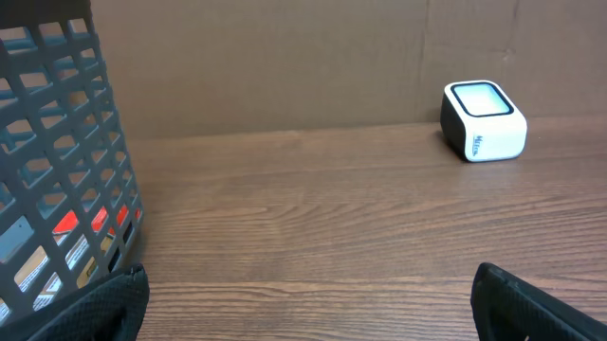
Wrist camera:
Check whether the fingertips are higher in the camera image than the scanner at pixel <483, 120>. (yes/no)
no
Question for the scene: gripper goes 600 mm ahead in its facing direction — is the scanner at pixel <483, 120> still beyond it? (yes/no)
no
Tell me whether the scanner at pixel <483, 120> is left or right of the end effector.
right
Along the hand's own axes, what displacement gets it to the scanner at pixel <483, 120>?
258 mm to the right, 57 mm down, 360 mm forward
